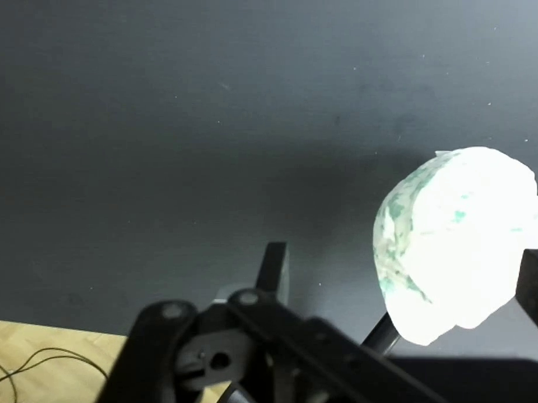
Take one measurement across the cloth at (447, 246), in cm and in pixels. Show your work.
Physical span: about 13.5 cm
Edge pixels: (383, 298), (534, 177)
Span in the image = sqrt((534 - 383)^2 + (298 - 177)^2) = 193 px
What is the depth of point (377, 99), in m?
0.42
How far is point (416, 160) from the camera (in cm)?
44.9
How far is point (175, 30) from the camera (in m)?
0.41
